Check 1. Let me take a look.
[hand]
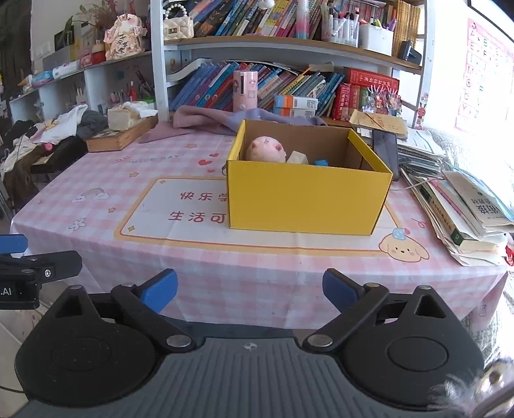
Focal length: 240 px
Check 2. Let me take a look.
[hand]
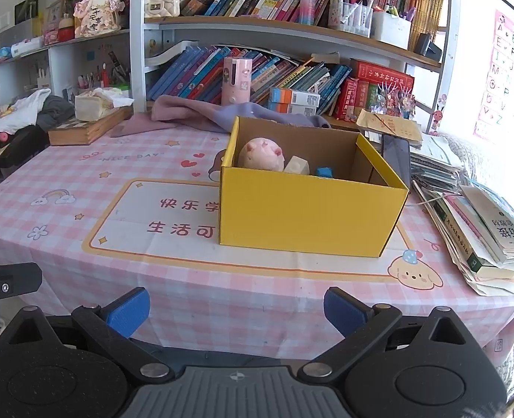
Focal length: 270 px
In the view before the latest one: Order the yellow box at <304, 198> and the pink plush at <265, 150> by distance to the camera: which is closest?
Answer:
yellow box
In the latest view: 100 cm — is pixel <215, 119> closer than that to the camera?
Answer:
Yes
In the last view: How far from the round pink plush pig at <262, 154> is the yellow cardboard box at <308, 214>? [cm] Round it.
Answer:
13
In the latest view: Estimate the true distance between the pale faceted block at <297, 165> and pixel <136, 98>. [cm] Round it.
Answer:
59
